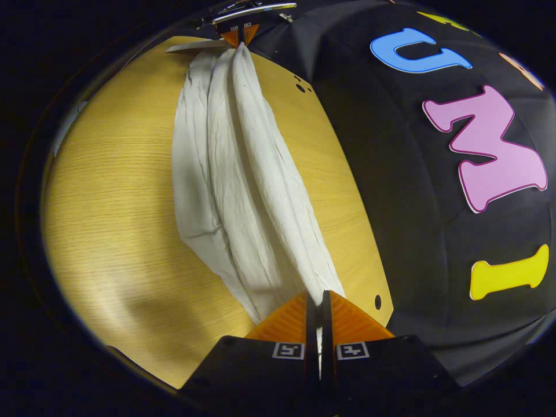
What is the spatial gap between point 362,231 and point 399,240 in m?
0.130

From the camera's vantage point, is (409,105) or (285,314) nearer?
(285,314)

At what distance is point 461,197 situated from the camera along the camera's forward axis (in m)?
0.294

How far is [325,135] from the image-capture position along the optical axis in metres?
0.547

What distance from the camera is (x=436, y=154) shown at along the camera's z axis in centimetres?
33.1

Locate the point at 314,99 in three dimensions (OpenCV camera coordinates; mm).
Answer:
(121, -504, 621)

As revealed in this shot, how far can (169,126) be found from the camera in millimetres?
184

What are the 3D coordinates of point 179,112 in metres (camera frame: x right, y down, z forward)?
(-0.137, -0.141, 0.188)

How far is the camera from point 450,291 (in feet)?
1.085

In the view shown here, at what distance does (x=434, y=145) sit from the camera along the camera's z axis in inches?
13.00

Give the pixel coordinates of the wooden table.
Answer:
[116,202]

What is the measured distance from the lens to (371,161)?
0.511 meters

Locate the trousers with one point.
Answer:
(243,174)

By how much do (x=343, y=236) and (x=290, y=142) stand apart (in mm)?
275

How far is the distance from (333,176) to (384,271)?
0.417 meters

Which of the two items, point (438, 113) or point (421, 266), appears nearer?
point (438, 113)

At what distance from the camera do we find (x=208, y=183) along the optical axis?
18.6 cm

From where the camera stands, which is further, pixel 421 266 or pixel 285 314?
pixel 421 266

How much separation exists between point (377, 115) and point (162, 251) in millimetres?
632

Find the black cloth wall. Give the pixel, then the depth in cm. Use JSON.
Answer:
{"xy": [405, 191], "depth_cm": 43.5}
